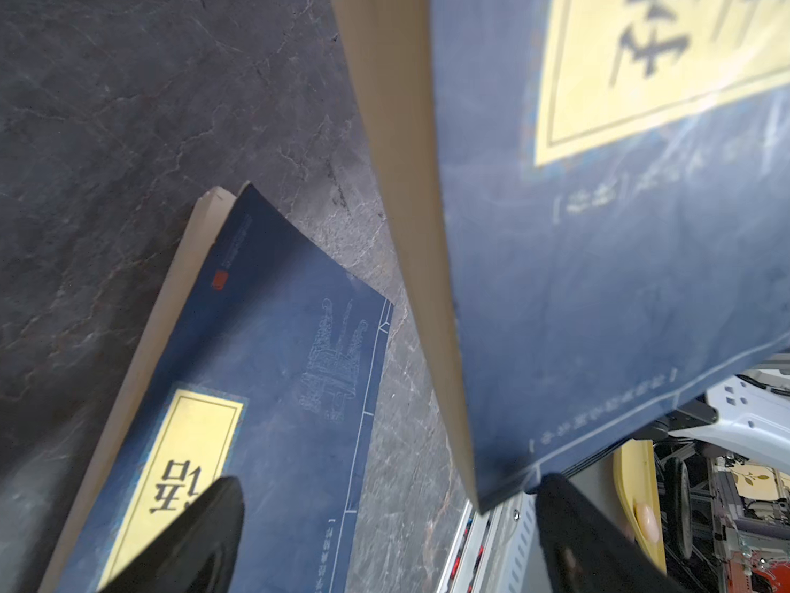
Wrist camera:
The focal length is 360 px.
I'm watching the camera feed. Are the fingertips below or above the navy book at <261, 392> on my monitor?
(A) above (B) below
(B)
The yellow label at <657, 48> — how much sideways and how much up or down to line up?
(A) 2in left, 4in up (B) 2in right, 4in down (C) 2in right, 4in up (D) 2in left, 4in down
(C)
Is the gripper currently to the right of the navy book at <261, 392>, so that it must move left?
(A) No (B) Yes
(B)
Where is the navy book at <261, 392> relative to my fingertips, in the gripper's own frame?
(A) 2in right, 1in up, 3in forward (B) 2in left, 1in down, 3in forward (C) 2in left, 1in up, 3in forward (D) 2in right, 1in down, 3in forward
(B)
